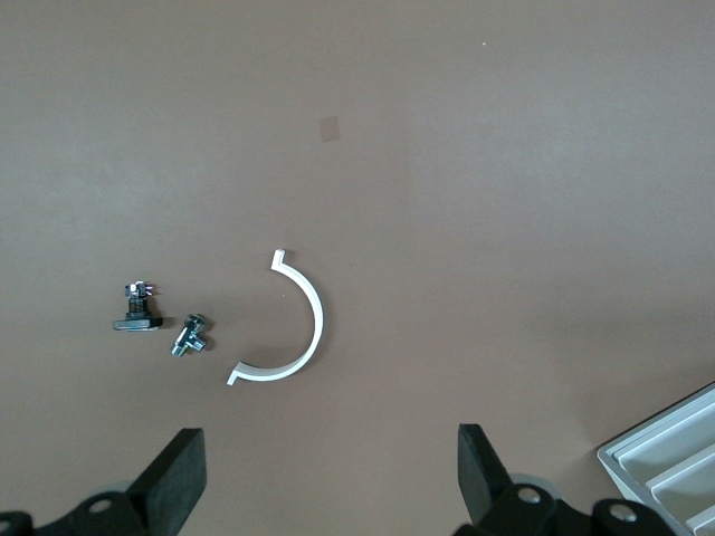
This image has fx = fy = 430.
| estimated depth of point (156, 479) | 11.7 cm |
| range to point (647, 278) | 55.4 cm |
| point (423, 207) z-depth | 55.1 cm |
